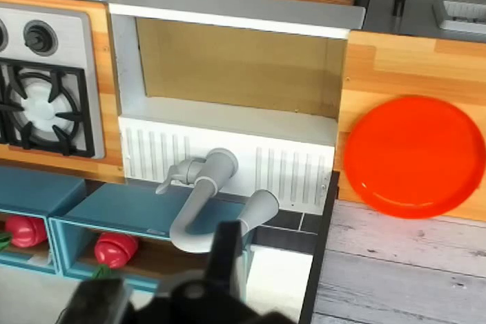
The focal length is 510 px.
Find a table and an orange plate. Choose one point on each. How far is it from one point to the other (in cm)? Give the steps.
Table: at (440, 67), depth ≈ 62.8 cm
Orange plate: at (415, 157), depth ≈ 69.0 cm
Gap across the image ≈ 11.0 cm
Depth gap = 69.0 - 62.8 = 6.2 cm
Straight-line distance = √(gap across the image² + depth gap²) = √(11.0² + 6.2²) = 12.6 cm
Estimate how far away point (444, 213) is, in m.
0.690
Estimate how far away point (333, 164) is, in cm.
74.4
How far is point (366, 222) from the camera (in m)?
0.741
